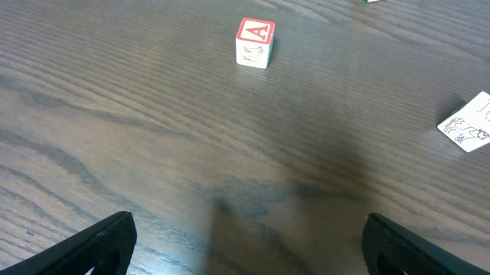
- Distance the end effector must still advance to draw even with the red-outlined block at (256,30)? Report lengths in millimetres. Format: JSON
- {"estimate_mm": 169}
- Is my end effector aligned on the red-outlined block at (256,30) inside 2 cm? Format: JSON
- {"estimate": false}
